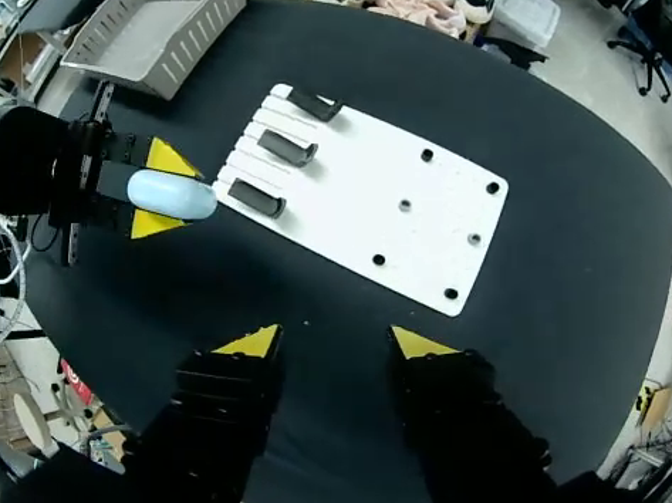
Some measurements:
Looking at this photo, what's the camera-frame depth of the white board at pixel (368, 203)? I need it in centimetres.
30.2

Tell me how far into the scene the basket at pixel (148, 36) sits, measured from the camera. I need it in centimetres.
41.5

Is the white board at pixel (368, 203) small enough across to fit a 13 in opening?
Yes.

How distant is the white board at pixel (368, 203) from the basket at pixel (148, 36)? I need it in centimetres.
52.7

